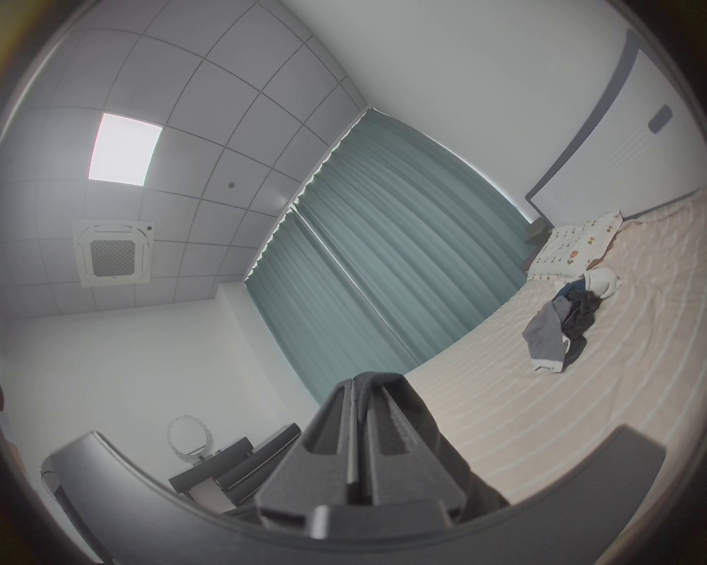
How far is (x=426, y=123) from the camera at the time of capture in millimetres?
1404

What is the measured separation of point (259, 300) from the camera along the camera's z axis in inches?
117.30

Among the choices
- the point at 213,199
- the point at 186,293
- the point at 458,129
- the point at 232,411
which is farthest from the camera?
the point at 186,293

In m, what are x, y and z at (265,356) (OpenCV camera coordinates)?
(-1.265, 1.076, 2.529)

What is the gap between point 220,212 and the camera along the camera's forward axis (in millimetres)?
1905

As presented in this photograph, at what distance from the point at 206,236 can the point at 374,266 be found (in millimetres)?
2108

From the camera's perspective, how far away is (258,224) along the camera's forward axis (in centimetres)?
246.8

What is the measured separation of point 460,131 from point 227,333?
382.7 centimetres

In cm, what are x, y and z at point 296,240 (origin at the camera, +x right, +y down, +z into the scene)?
(-76.8, -57.7, 252.8)

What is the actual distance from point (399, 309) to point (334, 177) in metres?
1.759

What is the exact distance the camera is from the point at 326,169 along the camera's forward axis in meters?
2.246

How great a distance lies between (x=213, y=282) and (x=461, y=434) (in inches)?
135.96

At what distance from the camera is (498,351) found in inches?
29.95

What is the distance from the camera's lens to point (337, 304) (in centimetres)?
226.1

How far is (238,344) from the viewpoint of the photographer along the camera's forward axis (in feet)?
8.415

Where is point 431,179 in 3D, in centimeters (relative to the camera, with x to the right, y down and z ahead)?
(78.8, -103.4, 169.1)

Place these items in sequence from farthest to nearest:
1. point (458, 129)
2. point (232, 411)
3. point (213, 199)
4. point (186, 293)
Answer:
point (186, 293) → point (232, 411) → point (213, 199) → point (458, 129)

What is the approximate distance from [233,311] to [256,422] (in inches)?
65.52

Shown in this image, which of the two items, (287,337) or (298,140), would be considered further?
(287,337)

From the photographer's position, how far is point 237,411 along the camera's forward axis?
1998 millimetres

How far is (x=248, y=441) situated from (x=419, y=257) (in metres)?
2.749

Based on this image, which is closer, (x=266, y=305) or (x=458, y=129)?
(x=458, y=129)

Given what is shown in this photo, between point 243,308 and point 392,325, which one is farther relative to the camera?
point 243,308
